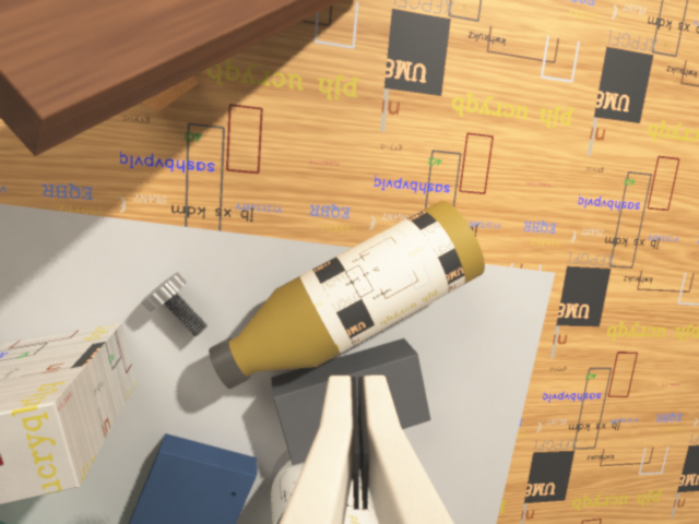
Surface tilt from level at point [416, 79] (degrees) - 0 degrees
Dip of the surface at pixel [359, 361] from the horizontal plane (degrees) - 90 degrees
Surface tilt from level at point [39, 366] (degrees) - 90 degrees
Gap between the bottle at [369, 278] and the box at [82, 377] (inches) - 2 inches
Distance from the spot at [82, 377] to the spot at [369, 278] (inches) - 6 inches
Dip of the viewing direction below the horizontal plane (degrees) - 74 degrees
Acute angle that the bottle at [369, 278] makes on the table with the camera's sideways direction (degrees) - 26 degrees
